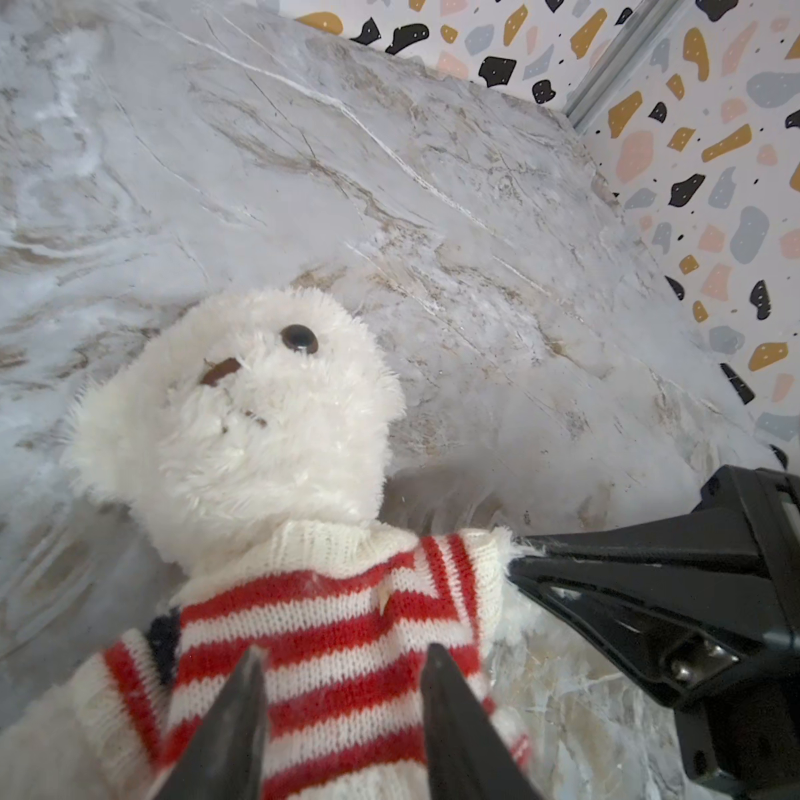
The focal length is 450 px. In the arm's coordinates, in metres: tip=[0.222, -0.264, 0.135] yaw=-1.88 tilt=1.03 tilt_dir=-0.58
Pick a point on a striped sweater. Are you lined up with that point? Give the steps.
Striped sweater: at (345, 598)
Going straight down, the gripper lands at: (280, 684)
Error right in the picture ≈ 0.019 m
Error up in the picture ≈ 0.022 m
Picture right, in the arm's axes = (cos(yaw), sin(yaw)) = (cos(-1.88), sin(-1.88)) = (-0.304, -0.953)
Picture up, in the arm's axes = (-sin(yaw), cos(yaw)) = (0.953, -0.304)
Move = error right × picture right + error up × picture up = 0.019 × (-0.304, -0.953) + 0.022 × (0.953, -0.304) = (0.015, -0.025) m
Goal = tip + move = (0.222, -0.264) + (0.015, -0.025) = (0.237, -0.289) m
Distance to move = √(0.015² + (-0.025)²) = 0.029 m
Lined up (within 0.02 m)? 0.029 ≥ 0.02, so no
